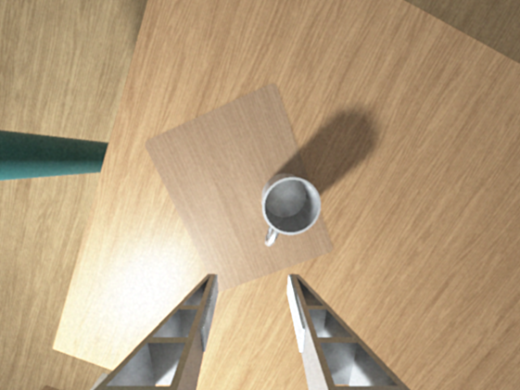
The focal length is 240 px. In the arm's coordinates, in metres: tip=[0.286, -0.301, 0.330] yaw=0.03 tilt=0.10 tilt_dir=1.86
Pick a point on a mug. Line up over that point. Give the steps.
Mug: pixel (288, 206)
Where the gripper would land: (258, 196)
Offset right in the picture ≈ 0.054 m
Offset up in the picture ≈ -0.016 m
Picture right, in the arm's axes = (cos(yaw), sin(yaw)) = (cos(0.03), sin(0.03)) = (1.000, 0.030)
Picture up, in the arm's axes = (-sin(yaw), cos(yaw)) = (-0.030, 1.000)
Move = offset right · picture right + offset up · picture up = 0.054 · (1.000, 0.030) + (-0.016) · (-0.030, 1.000) = (0.054, -0.014) m
New position = tip + move = (0.286, -0.301) + (0.054, -0.014) = (0.340, -0.315) m
Distance to move = √(0.054² + (-0.014)²) = 0.056 m
Lined up to begin with (within 0.02 m)? 0.056 ≥ 0.02, so no
